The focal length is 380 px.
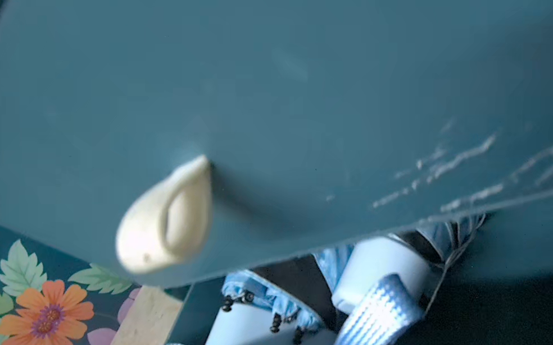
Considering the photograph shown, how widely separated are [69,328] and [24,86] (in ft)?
2.133

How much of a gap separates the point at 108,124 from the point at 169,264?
2.7cm

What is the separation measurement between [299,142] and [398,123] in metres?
0.018

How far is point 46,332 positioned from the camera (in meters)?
0.627

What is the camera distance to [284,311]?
0.517ft

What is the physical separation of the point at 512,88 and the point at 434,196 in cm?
2.4

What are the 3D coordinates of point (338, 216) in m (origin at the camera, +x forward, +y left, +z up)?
(0.079, -0.013, -0.009)

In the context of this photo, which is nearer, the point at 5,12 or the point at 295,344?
the point at 5,12

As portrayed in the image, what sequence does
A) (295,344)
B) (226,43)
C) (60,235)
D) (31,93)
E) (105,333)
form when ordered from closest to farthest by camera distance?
(226,43)
(31,93)
(60,235)
(295,344)
(105,333)

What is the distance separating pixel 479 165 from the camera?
5.7 cm

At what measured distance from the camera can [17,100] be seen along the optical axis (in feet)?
0.289

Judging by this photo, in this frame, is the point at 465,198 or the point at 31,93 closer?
the point at 465,198

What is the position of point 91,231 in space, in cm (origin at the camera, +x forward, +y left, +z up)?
(12.0, 4.7, -1.6)

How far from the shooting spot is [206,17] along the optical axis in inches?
2.35

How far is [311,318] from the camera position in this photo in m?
0.153

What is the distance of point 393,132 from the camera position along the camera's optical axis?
0.195ft

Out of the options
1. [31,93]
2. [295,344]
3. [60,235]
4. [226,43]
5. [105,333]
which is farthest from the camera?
[105,333]

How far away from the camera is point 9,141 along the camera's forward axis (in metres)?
0.099

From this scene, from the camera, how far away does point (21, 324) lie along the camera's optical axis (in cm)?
61.7

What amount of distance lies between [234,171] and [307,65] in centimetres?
3.0

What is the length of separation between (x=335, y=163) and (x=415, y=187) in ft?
0.049

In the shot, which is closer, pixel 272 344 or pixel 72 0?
pixel 72 0

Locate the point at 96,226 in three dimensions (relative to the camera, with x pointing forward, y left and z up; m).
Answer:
(0.116, 0.044, -0.014)
